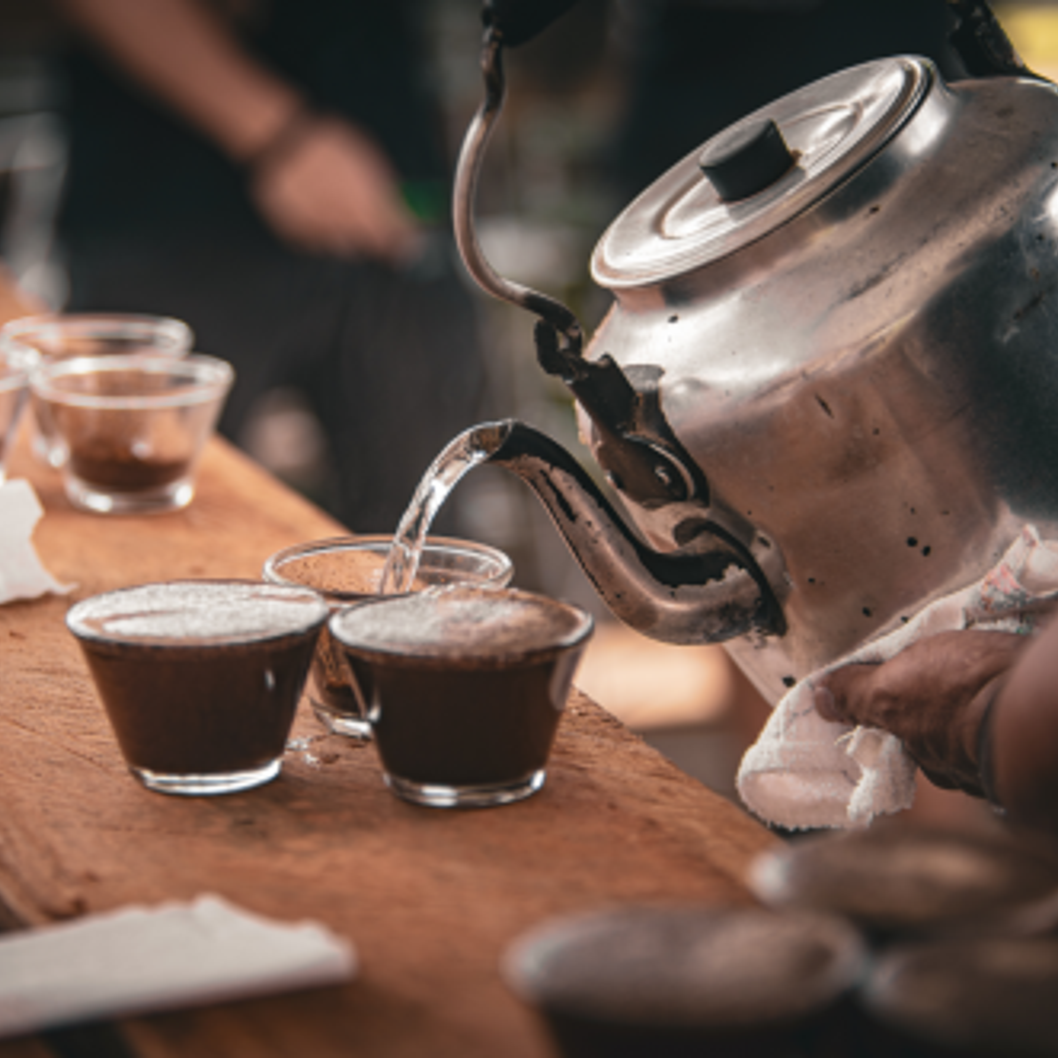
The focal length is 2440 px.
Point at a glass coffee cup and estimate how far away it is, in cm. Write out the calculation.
Location: (461, 688)
Opposite edges: (350, 672), (564, 701)
Size in pixels = sqrt((564 - 350)^2 + (701 - 672)^2) = 216 px
Physical size ≈ 7.2 cm
Depth = focal length * physical size / size in pixels = 2440 * 7.2 / 216 = 81.3 cm
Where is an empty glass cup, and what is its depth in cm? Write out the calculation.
Location: (359, 583)
Opposite edges: (308, 679), (468, 541)
Size in pixels = sqrt((468 - 308)^2 + (679 - 541)^2) = 211 px
Physical size ≈ 8.1 cm
Depth = focal length * physical size / size in pixels = 2440 * 8.1 / 211 = 93.7 cm
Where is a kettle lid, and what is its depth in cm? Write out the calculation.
Location: (762, 174)
Opposite edges: (596, 276), (931, 65)
Size in pixels = sqrt((931 - 596)^2 + (276 - 65)^2) = 396 px
Physical size ≈ 15.1 cm
Depth = focal length * physical size / size in pixels = 2440 * 15.1 / 396 = 93.0 cm
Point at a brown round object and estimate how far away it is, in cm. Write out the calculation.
Location: (688, 966)
Opposite edges: (506, 970), (861, 966)
Size in pixels = sqrt((861 - 506)^2 + (970 - 966)^2) = 355 px
Physical size ≈ 9.5 cm
Depth = focal length * physical size / size in pixels = 2440 * 9.5 / 355 = 65.3 cm
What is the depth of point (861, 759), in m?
0.910
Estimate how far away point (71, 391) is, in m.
1.221
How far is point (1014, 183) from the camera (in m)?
0.891
